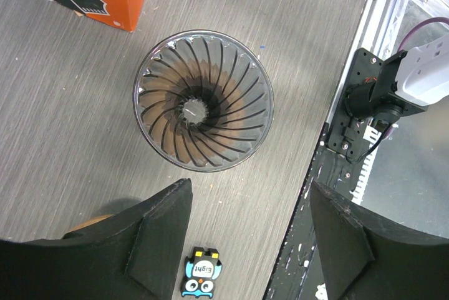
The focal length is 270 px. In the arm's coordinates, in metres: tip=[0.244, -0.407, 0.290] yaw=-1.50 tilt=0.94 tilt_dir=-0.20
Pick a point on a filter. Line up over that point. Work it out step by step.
Filter: pixel (204, 92)
Spot straight below the gripper: (191, 167)
Offset right in the image: about -0.005 m (measured parallel to the ground, though from here the point appears right of the landing spot)
Offset up in the image: about 0.079 m
Image right, in the arm's axes = (cos(yaw), sin(yaw)) = (cos(-1.50), sin(-1.50)) = (0.071, -0.997)
Image up, in the arm's axes = (-sin(yaw), cos(yaw)) = (0.997, 0.071)
Move = offset right * image right + offset up * image up = -0.005 * (0.071, -0.997) + 0.079 * (0.997, 0.071) = (0.078, 0.011) m
Goal = tip + move = (0.244, -0.407) + (0.078, 0.011) = (0.322, -0.396) m
Distance to move = sqrt(0.078^2 + 0.011^2) = 0.079 m
Lined up already (within 0.02 m)? 0.079 >= 0.02, so no
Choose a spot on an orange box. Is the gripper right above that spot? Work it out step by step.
Orange box: pixel (117, 12)
Spot straight below the gripper: (191, 167)
Offset right in the image: about -0.095 m
Offset up in the image: about 0.186 m
Image right, in the arm's axes = (cos(yaw), sin(yaw)) = (cos(-1.50), sin(-1.50)) = (0.071, -0.997)
Image up, in the arm's axes = (-sin(yaw), cos(yaw)) = (0.997, 0.071)
Move = offset right * image right + offset up * image up = -0.095 * (0.071, -0.997) + 0.186 * (0.997, 0.071) = (0.179, 0.108) m
Goal = tip + move = (0.244, -0.407) + (0.179, 0.108) = (0.423, -0.299) m
Distance to move = sqrt(0.179^2 + 0.108^2) = 0.209 m
Lined up (within 0.02 m)? 0.209 >= 0.02, so no
